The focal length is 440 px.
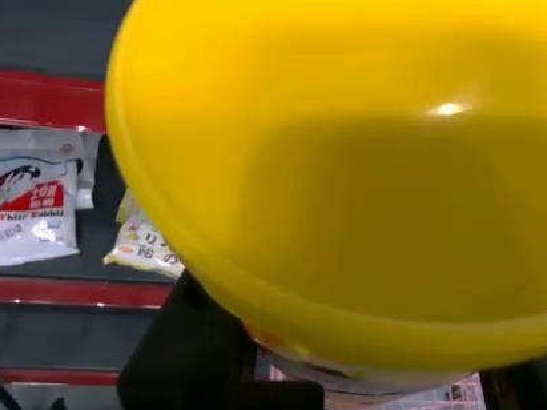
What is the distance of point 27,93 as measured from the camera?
1.098 feet

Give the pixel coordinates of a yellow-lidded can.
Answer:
(417, 153)

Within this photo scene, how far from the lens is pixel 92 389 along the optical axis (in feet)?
3.381

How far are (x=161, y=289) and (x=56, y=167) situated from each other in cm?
25.4

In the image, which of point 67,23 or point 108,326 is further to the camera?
point 108,326

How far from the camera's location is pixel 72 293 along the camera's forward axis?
0.695 meters

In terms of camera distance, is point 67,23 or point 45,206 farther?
point 45,206

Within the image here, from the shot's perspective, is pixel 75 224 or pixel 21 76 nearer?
pixel 21 76

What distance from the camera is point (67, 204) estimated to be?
0.701 meters

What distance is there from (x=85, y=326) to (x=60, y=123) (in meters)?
0.777

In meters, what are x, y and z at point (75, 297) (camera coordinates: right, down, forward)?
(-0.296, 0.139, 0.698)

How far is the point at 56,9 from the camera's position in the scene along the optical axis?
367 mm

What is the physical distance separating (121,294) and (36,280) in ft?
0.393

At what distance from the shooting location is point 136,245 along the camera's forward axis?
27.06 inches

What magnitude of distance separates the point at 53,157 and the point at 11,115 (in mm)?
408

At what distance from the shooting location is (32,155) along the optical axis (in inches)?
28.42

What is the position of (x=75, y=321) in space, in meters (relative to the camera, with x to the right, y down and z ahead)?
(-0.429, 0.254, 1.012)

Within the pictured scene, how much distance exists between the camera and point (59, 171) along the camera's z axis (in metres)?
0.715
